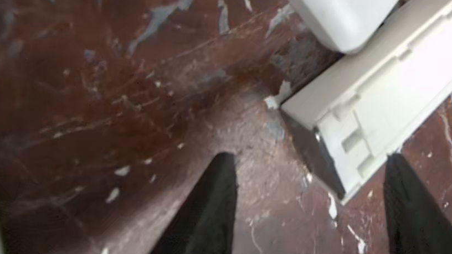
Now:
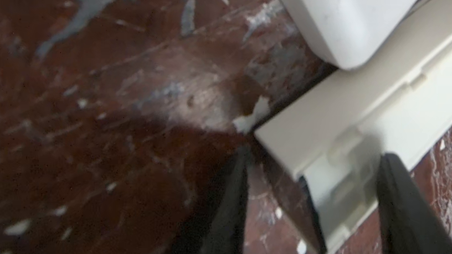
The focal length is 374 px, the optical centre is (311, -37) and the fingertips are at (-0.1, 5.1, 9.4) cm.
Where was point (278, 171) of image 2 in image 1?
[303, 139]
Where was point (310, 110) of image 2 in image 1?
[320, 85]
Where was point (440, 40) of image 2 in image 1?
[422, 22]
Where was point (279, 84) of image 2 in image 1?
[297, 71]
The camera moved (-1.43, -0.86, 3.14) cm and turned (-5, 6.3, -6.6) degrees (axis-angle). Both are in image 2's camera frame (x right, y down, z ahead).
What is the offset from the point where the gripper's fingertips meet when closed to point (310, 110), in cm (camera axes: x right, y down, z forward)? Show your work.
In image 1: (320, 85)
Lens distortion: small
Corrected for the turn = (320, 85) rotated by (5, -6.3, 6.6) degrees = (267, 48)
Shift in y = 48 - 110 = -62 px
Pixels from centre = 48 - (-37) = 85 px
Depth = (focal length * move down - pixels from centre * move ahead) / shift = (374 * (-0.86) - 85 * 3.14) / (-62) = (-321.64 - 266.9) / (-62) = -588.54 / (-62) = 9.5 cm
Right of the camera ~ 0.0 cm
Down from the camera ~ 3.5 cm
Offset = (right, down, depth) - fingertips = (0.0, 3.5, 9.5) - (-0.1, 5.1, 9.4) = (0.1, -1.6, 0.1) cm
Is that point where the fingertips would close? maybe
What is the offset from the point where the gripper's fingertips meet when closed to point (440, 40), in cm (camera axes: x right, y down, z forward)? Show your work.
In image 1: (422, 22)
Lens distortion: small
Corrected for the turn = (422, 22) rotated by (5, -6.3, 6.6) degrees = (372, -3)
Shift in x = 372 - 440 = -68 px
Pixels from centre = 372 - 311 = 61 px
Depth = (focal length * move right - pixels from centre * move ahead) / shift = (374 * (-1.43) - 61 * 3.14) / (-68) = (-534.82 - 191.54) / (-68) = -726.36 / (-68) = 10.7 cm
Right of the camera ~ 3.7 cm
Down from the camera ~ 2.0 cm
Offset = (right, down, depth) - fingertips = (3.7, 2.0, 10.7) - (-0.1, 5.1, 9.4) = (3.8, -3.1, 1.3) cm
Is that point where the fingertips would close? no
